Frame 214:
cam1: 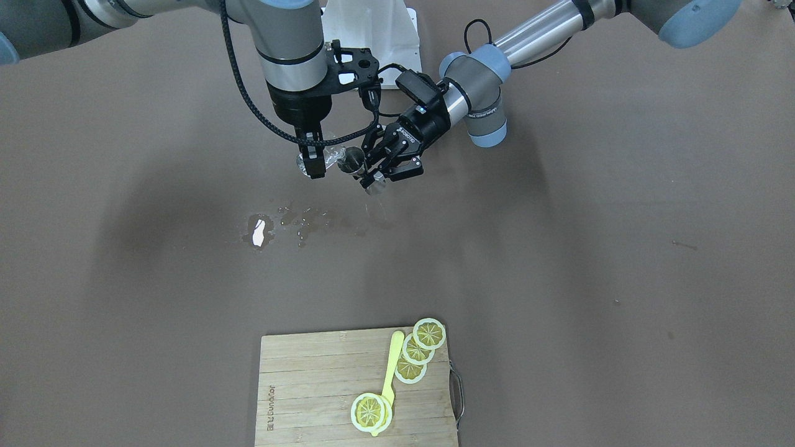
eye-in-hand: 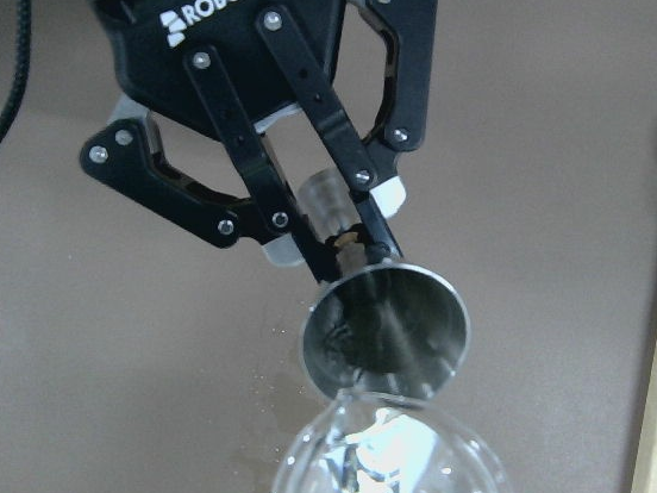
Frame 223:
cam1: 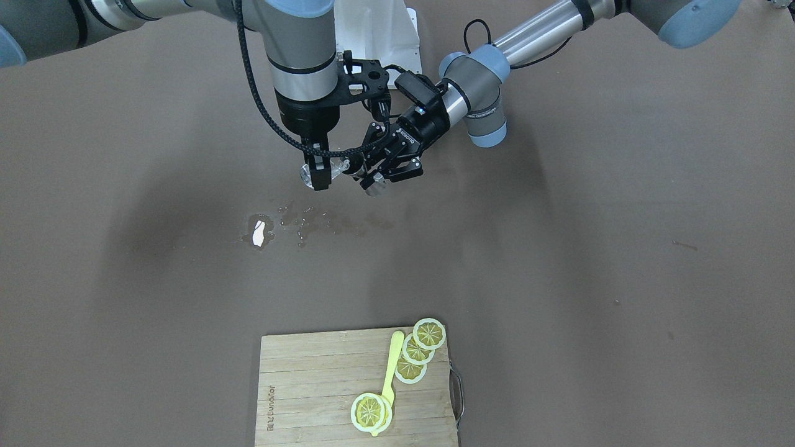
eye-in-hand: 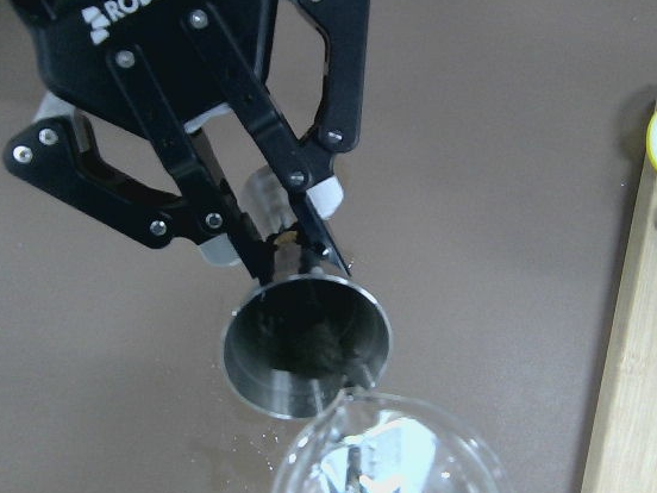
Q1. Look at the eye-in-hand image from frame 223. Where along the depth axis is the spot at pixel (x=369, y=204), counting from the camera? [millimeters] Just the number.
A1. 379

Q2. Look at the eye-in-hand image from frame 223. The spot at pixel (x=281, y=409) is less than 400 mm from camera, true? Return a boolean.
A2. true

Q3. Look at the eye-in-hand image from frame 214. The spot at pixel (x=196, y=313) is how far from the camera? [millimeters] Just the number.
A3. 378

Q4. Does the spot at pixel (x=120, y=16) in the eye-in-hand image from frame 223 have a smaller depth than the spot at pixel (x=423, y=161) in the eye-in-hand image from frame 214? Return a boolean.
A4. true

